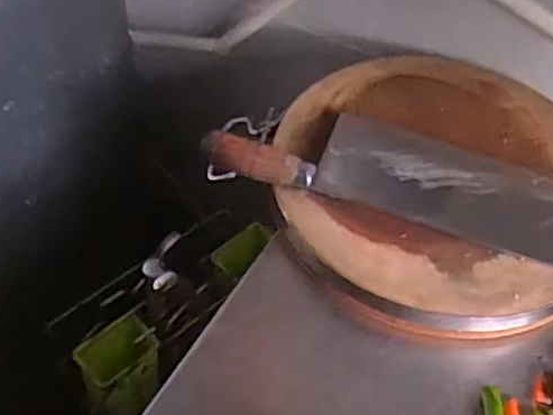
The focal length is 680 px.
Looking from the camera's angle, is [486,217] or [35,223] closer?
[486,217]

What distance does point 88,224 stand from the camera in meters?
0.986

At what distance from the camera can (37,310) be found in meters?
1.017

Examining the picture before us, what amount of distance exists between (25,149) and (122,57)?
17.3 centimetres

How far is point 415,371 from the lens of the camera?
554 millimetres

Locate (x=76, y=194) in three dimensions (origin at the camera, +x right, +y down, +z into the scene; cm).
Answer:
(-27.5, -1.8, 94.7)

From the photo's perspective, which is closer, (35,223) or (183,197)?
(35,223)

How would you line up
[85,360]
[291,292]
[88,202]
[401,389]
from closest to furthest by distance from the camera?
[401,389]
[291,292]
[85,360]
[88,202]

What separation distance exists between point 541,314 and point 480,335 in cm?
5.9

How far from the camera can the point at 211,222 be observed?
42.47 inches

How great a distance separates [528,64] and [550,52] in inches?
1.12

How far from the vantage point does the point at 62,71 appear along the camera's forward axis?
32.42 inches

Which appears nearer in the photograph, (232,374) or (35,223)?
(232,374)

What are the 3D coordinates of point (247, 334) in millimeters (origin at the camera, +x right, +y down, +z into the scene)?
(-24, 107, 573)

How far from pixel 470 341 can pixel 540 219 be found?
138 millimetres

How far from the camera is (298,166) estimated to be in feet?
2.025

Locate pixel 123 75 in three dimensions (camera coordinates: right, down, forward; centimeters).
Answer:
(-19.9, -17.2, 89.6)

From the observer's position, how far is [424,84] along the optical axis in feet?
2.385

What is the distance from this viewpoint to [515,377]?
559 millimetres

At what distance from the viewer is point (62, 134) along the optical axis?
863mm

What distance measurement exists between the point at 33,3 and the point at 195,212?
414mm

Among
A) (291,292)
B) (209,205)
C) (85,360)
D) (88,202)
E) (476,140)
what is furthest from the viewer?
(209,205)

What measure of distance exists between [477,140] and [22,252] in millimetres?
614
